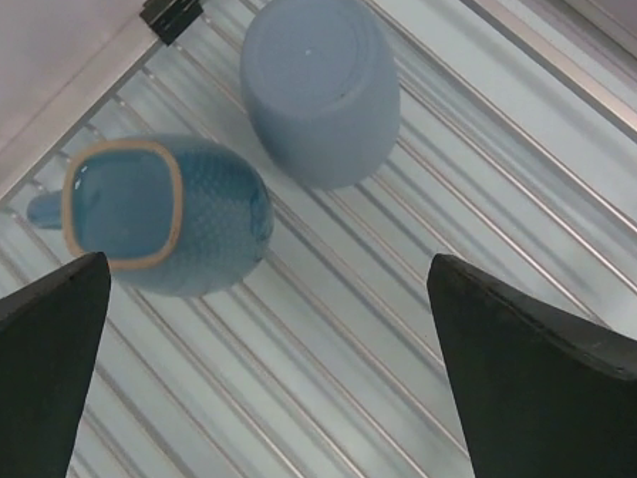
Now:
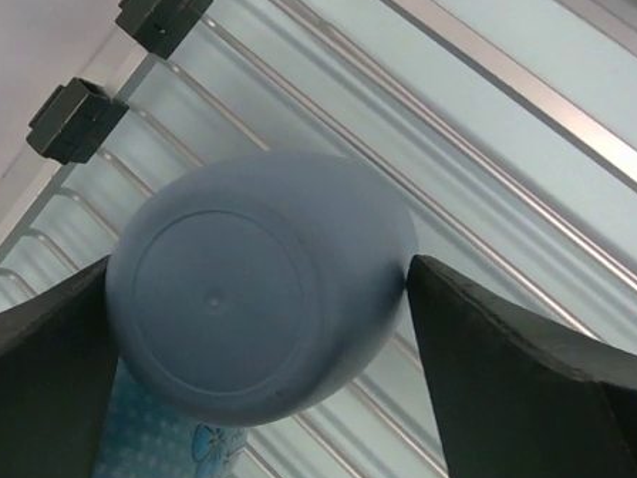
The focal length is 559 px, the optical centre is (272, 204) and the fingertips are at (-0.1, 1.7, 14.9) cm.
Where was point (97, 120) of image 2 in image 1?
[187, 10]
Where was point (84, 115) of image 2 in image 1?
[181, 4]
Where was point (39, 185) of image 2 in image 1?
[133, 57]
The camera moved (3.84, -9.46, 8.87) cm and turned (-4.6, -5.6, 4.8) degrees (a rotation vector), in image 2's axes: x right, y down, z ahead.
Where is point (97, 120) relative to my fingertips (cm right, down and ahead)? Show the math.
In image 1: (187, 10)
Lens distortion: small
Corrected for the turn = (187, 10) rotated by (4.6, 5.6, -4.8) degrees = (222, -33)
Shift in y = -33 - 120 = -153 px
Pixels from centre = -33 - 204 = -237 px
Depth = (focal length · move down - pixels from centre · move ahead) / shift = (559 · (-9.46) - (-237) · 8.87) / (-153) = (-5288.14 - (-2102.19)) / (-153) = -3185.95 / (-153) = 20.8 cm
Right of the camera = (x - centre x) · depth / focal length = (97 - 272) · 20.8 / 559 = -6.5 cm
Down from the camera = (y - centre y) · depth / focal length = (120 - 204) · 20.8 / 559 = -3.1 cm
From the fingertips = (right, down, depth) - fingertips = (-6.5, -3.1, 20.8) - (-0.1, 1.7, 14.9) = (-6.4, -4.8, 5.9) cm
Between the fingers? no
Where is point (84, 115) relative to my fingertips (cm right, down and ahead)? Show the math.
In image 1: (181, 4)
Lens distortion: small
Corrected for the turn = (181, 4) rotated by (4.6, 5.6, -4.8) degrees = (216, -39)
Shift in y = -39 - 115 = -154 px
Pixels from centre = -39 - 204 = -243 px
Depth = (focal length · move down - pixels from centre · move ahead) / shift = (559 · (-9.46) - (-243) · 8.87) / (-154) = (-5288.14 - (-2155.41)) / (-154) = -3132.73 / (-154) = 20.3 cm
Right of the camera = (x - centre x) · depth / focal length = (84 - 272) · 20.3 / 559 = -6.8 cm
Down from the camera = (y - centre y) · depth / focal length = (115 - 204) · 20.3 / 559 = -3.2 cm
From the fingertips = (right, down, depth) - fingertips = (-6.8, -3.2, 20.3) - (-0.1, 1.7, 14.9) = (-6.7, -4.9, 5.4) cm
Between the fingers? no
